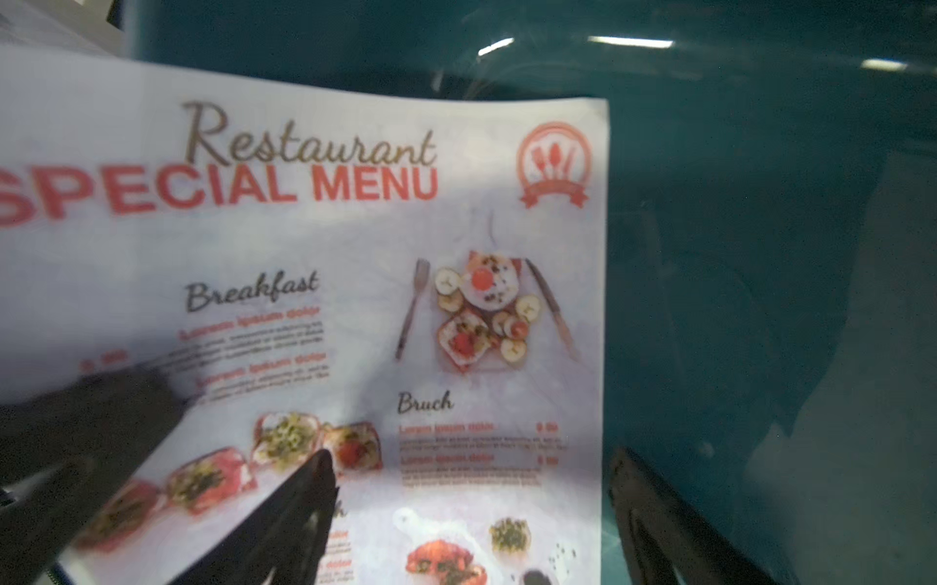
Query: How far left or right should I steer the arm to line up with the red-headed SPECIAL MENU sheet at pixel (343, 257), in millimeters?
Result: In the left-right direction, the red-headed SPECIAL MENU sheet at pixel (343, 257) is displaced from the claw by 38mm to the left.
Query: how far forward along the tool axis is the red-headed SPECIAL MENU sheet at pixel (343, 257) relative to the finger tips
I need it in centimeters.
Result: Looking down the gripper's axis, the fingertips are behind the red-headed SPECIAL MENU sheet at pixel (343, 257) by 2.6cm.
